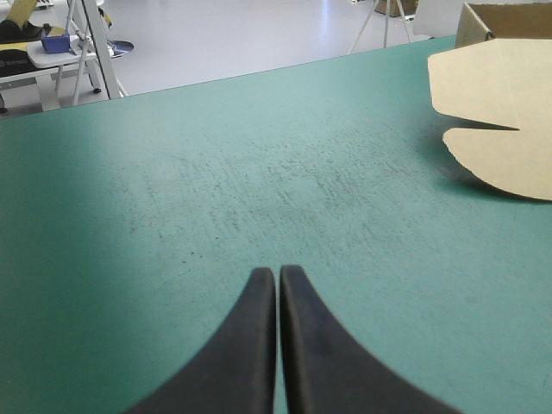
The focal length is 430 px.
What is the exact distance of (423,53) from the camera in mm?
857

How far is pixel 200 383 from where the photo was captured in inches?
2.61

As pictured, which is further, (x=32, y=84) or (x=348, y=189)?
(x=32, y=84)

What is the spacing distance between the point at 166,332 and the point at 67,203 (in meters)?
0.230

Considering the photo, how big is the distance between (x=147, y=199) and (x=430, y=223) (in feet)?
1.020

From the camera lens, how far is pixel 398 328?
13.35 inches

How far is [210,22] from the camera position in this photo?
150.38 inches

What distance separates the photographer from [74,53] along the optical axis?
2.105 metres

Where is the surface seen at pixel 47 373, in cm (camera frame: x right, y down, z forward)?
(-16.7, 13.9, 31.9)

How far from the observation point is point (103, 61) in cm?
176.5

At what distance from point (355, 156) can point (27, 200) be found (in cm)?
39.7

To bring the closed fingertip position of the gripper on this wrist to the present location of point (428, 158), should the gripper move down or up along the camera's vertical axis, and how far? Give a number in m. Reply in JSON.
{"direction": "up", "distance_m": 0.066}

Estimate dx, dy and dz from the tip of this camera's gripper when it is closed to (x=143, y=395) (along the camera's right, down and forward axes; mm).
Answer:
(-92, 116, 182)

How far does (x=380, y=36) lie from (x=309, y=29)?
60.9 centimetres

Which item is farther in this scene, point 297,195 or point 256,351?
point 297,195

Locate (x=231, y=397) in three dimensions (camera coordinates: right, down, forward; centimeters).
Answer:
(-0.6, 3.1, 6.2)

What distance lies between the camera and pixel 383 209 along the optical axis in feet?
1.511

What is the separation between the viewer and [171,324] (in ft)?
1.146

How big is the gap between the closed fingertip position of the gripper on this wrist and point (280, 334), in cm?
1.3

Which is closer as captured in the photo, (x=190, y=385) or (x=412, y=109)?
(x=190, y=385)

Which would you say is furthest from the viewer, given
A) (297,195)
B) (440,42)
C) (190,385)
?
(440,42)

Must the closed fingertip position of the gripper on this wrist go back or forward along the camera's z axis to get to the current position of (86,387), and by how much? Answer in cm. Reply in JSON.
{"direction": "forward", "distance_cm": 18.9}

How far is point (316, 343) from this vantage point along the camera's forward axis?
78mm

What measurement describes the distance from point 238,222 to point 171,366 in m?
0.166

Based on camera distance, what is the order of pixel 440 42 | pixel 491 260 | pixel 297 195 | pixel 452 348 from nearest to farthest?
pixel 452 348
pixel 491 260
pixel 297 195
pixel 440 42

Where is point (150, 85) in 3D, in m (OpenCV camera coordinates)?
(-0.776, -0.638, 2.725)

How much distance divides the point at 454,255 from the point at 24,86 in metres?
2.949
